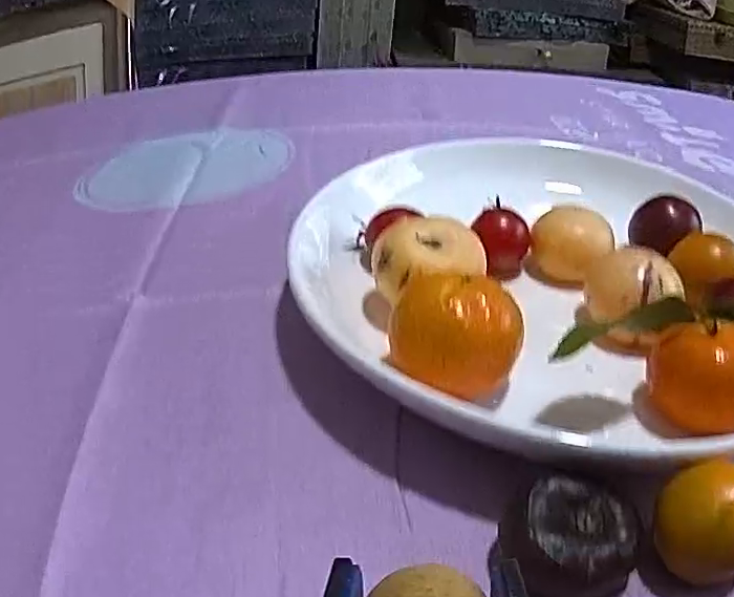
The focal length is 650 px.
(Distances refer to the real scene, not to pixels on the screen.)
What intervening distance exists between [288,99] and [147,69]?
877 millimetres

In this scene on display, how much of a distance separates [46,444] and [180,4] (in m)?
1.254

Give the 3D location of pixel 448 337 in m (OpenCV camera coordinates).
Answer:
(0.027, 0.013, 0.211)

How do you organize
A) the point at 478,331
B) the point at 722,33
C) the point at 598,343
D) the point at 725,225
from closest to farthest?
the point at 478,331 → the point at 598,343 → the point at 725,225 → the point at 722,33

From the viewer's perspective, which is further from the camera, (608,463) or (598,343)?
(598,343)

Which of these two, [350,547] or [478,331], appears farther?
[478,331]

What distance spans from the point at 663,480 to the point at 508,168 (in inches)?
8.87

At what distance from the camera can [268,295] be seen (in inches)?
12.26

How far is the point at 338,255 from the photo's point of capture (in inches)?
11.87

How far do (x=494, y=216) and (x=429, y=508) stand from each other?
0.489ft

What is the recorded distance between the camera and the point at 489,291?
0.221m

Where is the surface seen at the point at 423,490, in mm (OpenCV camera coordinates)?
(19, 64, 209)

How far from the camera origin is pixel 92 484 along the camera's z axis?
21.3 centimetres

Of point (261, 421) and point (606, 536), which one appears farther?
point (261, 421)

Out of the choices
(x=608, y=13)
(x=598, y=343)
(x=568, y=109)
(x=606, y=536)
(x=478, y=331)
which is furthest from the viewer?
(x=608, y=13)

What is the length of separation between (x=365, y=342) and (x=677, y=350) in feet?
0.397

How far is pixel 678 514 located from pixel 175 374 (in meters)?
0.200

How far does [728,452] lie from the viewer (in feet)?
0.566

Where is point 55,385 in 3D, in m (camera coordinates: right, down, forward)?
(-0.138, 0.033, 0.260)

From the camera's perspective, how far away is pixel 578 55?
1.326m

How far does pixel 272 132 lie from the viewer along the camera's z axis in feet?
1.686

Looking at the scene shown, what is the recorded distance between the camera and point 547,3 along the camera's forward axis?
4.178 feet

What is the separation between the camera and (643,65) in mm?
1389
